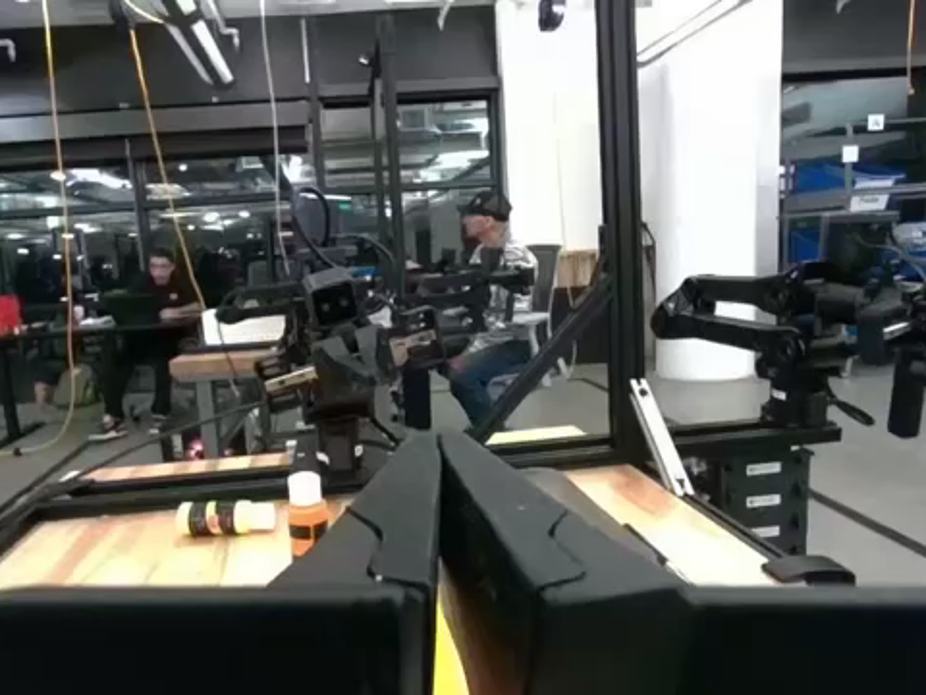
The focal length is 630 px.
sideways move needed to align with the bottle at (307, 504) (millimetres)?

Just about 77mm left.

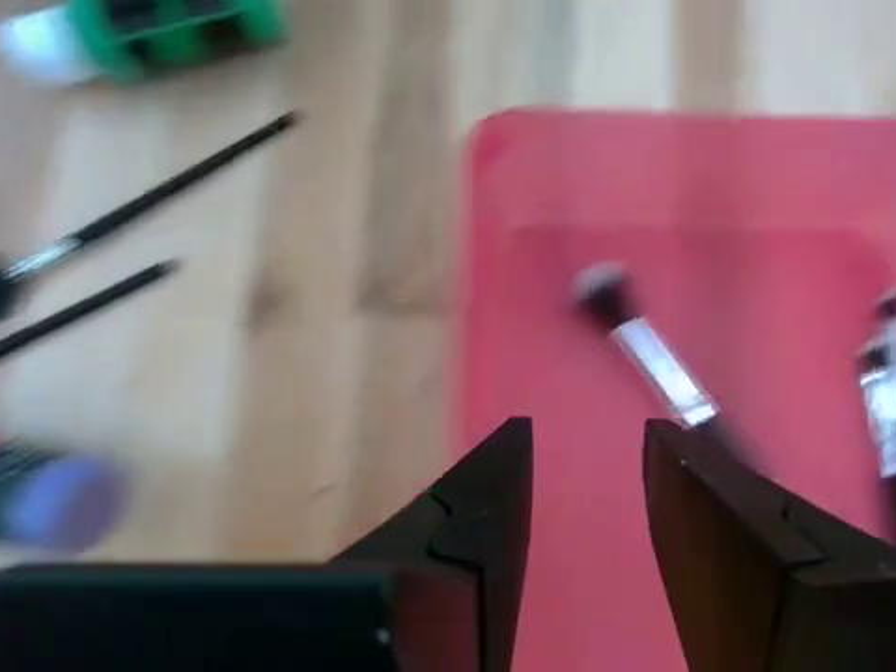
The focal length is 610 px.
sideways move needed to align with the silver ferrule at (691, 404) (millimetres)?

Just about 48mm right.

